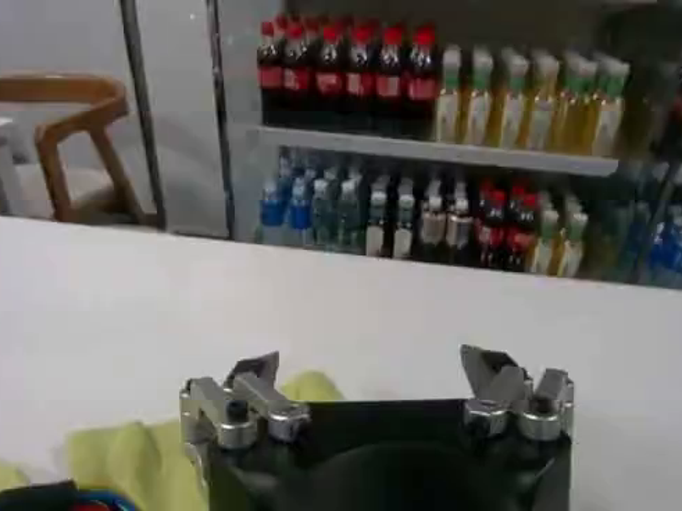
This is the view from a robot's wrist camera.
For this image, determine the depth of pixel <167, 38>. 170.1cm
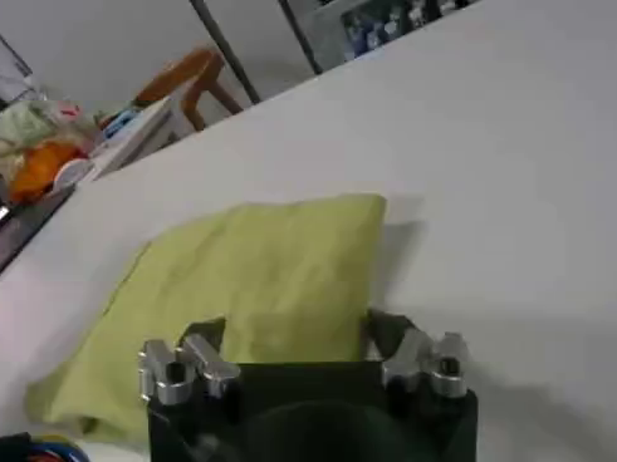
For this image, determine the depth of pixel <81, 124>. 100.2cm
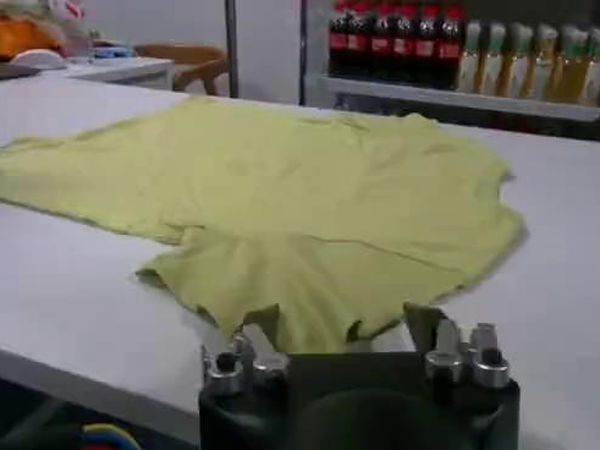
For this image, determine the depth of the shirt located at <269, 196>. 38.4cm
